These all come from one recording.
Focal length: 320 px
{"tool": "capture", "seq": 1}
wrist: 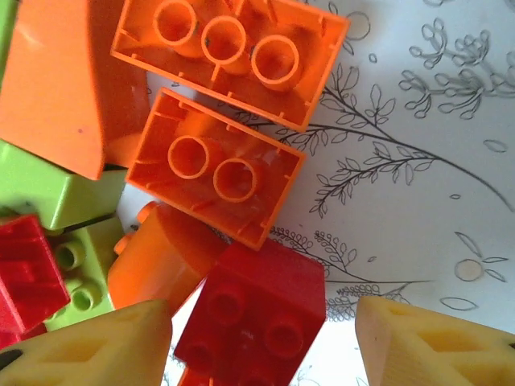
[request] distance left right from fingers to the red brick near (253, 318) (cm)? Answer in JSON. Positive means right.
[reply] {"right_cm": -0.3}
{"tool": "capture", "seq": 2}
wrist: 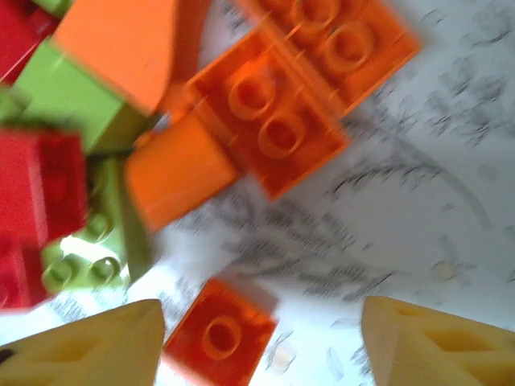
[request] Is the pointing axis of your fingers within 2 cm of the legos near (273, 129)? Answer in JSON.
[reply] {"answer": false}
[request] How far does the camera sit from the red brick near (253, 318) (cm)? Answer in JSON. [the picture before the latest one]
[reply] {"answer_cm": 8.0}
